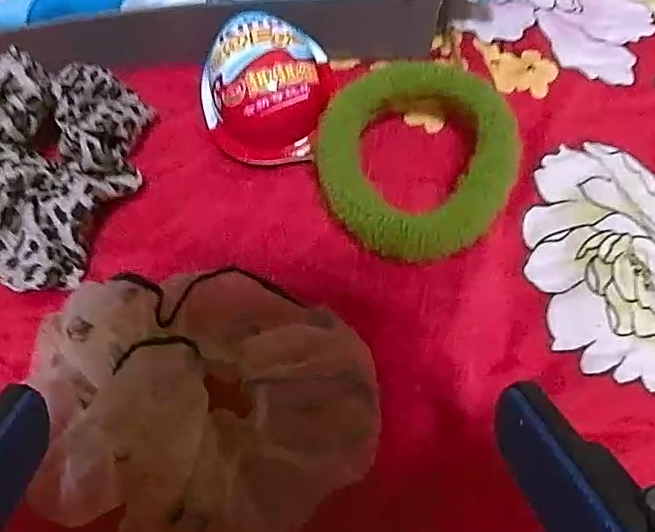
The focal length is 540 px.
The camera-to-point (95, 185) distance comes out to eighteen centimetres.
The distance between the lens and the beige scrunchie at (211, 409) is thirteen centimetres.
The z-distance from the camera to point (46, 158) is twenty centimetres.
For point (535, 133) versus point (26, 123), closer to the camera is point (26, 123).
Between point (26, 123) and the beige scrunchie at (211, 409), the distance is thirteen centimetres.
